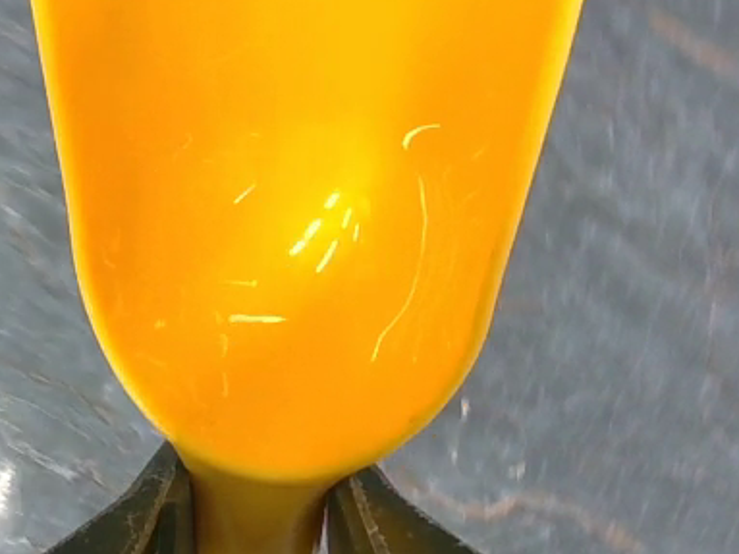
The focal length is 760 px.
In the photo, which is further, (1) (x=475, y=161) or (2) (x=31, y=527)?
(2) (x=31, y=527)

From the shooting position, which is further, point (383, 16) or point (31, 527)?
point (31, 527)

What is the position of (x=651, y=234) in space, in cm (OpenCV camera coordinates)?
(14.6, -2.1, 41.9)

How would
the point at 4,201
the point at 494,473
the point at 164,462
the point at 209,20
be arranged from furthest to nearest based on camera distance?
the point at 494,473 → the point at 4,201 → the point at 164,462 → the point at 209,20

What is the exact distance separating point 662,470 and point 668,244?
0.124 meters

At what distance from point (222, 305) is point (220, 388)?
0.042ft

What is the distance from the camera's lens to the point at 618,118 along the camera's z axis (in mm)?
407

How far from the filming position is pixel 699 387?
437mm

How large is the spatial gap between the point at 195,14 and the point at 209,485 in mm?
69

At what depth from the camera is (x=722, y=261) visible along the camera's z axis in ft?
1.435

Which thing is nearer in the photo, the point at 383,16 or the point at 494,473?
the point at 383,16

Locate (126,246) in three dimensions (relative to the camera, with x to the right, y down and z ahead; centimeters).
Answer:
(-3.4, -0.4, 10.4)

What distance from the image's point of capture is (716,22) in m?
0.425

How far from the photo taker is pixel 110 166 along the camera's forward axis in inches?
3.95

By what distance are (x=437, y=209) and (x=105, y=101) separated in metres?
0.046

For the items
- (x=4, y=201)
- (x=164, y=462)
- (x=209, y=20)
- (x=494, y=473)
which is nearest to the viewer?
(x=209, y=20)

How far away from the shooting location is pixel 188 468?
11.8 centimetres

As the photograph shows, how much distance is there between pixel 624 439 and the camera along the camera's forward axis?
1.380 ft

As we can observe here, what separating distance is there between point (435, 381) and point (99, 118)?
58 millimetres

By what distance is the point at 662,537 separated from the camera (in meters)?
0.435

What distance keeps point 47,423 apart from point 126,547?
0.251 metres

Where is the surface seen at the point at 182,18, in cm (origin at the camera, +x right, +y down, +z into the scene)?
(-2.3, -3.2, 9.3)

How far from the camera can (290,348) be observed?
107 millimetres
